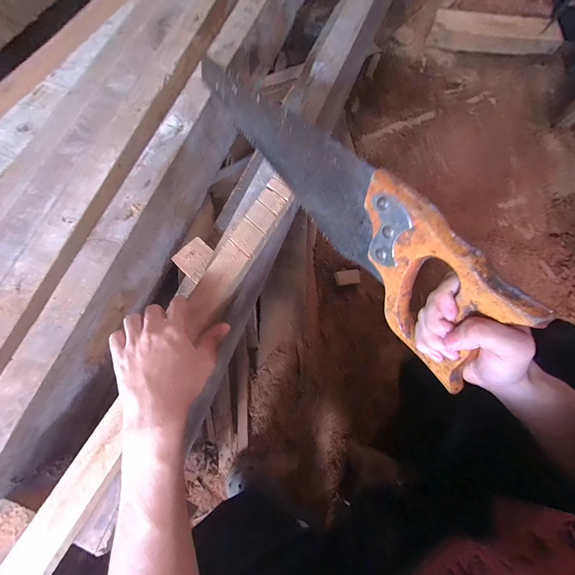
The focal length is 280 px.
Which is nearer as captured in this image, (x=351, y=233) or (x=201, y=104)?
(x=351, y=233)

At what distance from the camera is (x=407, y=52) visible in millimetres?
1135

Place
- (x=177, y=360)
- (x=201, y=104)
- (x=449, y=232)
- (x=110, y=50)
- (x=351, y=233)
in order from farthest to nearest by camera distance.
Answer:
(x=110, y=50) > (x=201, y=104) > (x=351, y=233) > (x=177, y=360) > (x=449, y=232)

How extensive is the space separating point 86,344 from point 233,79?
0.54 meters

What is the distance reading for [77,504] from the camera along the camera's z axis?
0.28 m

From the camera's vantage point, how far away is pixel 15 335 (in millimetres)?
351

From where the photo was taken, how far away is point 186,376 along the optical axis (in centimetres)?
27.0

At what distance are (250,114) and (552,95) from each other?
113.7 centimetres

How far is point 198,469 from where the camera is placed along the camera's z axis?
25.03 inches

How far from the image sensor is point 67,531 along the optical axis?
27.0 centimetres

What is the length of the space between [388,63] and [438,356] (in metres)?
1.22

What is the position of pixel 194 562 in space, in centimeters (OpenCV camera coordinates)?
(-7.9, 23.2, 23.9)

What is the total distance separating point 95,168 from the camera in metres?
0.43

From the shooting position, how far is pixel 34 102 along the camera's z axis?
674 mm

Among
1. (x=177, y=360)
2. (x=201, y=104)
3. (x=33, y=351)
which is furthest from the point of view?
(x=201, y=104)

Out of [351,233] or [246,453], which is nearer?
[351,233]

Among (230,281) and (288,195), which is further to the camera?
(288,195)

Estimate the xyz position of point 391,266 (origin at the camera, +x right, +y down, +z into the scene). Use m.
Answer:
(0.100, -0.020, 0.271)

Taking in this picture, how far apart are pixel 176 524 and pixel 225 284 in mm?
230

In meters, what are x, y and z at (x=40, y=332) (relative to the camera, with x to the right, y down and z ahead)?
(-0.307, 0.056, 0.351)

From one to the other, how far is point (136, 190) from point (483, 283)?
450mm

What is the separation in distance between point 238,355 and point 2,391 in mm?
429

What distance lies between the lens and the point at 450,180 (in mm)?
916
